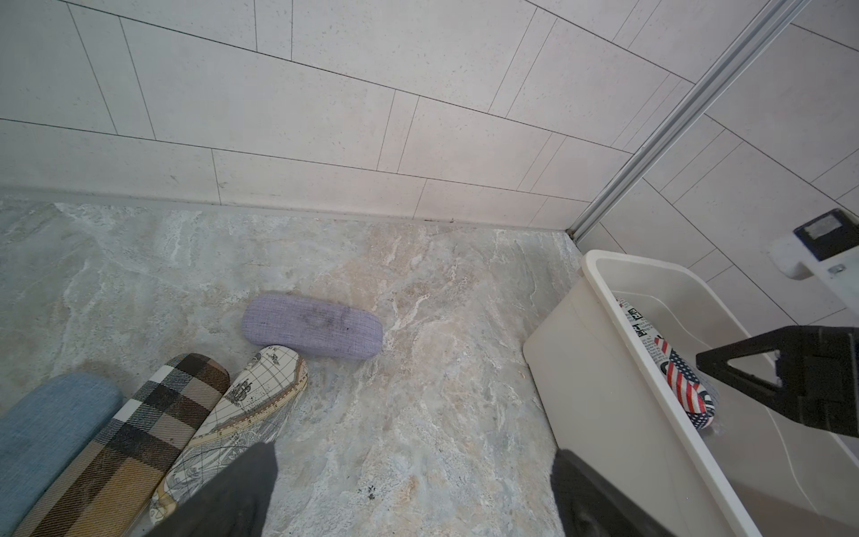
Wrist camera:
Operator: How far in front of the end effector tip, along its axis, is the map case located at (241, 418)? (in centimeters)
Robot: 12.3 cm
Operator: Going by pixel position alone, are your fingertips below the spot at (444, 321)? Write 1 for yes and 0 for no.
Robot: 1
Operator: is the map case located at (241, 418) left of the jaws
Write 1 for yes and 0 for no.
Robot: 1
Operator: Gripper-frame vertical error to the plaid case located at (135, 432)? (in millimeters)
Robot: 118 mm down
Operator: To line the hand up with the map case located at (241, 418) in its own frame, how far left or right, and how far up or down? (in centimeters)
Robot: 15.5 cm left; 13.2 cm down
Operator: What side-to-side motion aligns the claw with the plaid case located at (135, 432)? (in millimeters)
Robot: 223 mm left
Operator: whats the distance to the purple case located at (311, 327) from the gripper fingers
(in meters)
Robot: 0.274 m
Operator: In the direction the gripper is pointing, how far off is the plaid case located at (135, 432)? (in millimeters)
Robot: 99 mm
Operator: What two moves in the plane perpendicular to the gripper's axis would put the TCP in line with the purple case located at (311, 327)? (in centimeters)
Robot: 12.0 cm left; 10.9 cm down
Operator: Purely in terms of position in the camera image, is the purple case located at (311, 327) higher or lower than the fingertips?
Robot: higher
